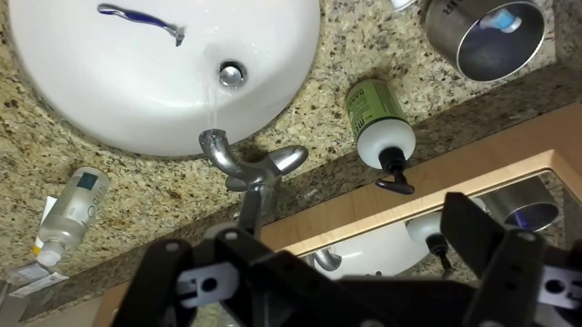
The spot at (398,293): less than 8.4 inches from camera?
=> yes
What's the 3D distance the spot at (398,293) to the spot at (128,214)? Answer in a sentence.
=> My estimate is 25.3 inches.
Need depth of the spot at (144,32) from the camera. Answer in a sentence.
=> I'd say 20.6 inches.
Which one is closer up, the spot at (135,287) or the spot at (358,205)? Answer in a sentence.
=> The nearer one is the spot at (135,287).
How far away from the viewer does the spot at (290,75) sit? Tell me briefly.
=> Depth: 20.3 inches.
